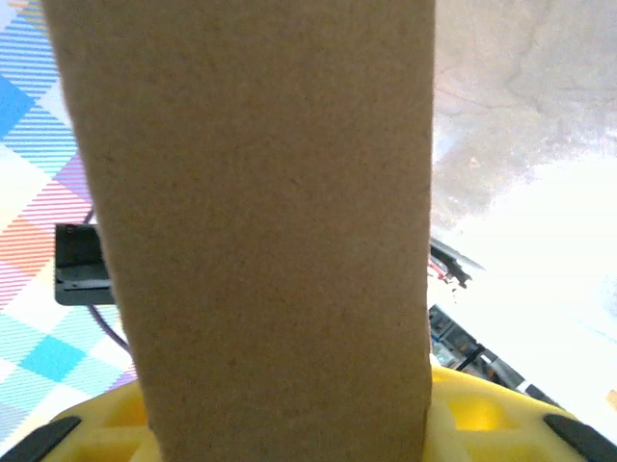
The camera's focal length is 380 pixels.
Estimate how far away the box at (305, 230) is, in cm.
5.6
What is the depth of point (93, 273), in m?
0.314
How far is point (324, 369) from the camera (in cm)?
6.1
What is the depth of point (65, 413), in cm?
6.6
